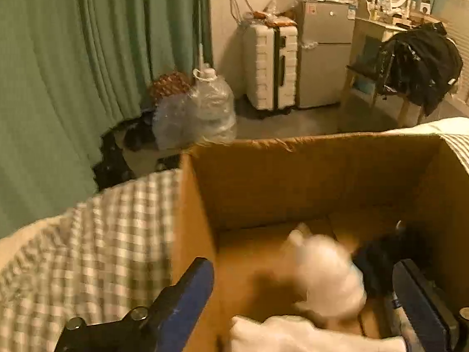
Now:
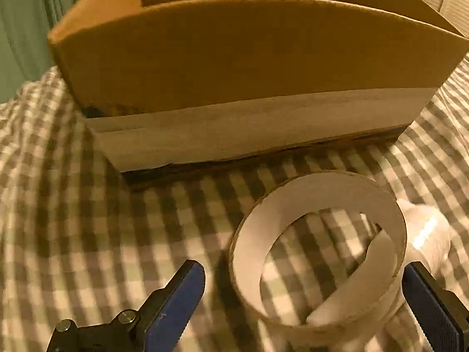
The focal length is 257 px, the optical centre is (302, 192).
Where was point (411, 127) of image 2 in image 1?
hidden
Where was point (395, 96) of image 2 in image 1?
out of view
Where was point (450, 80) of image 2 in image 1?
out of view
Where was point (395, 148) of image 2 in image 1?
out of view
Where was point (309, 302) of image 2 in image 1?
out of view
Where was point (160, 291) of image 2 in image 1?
on the gripper
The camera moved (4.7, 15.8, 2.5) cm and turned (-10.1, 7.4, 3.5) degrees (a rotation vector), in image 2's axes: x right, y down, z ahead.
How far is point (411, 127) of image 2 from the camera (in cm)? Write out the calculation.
Same point in image 1: hidden, so can't triangulate
Estimated depth: about 20.8 cm
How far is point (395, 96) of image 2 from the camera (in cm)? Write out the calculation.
Same point in image 1: out of view, so can't triangulate
Estimated depth: about 14.1 cm
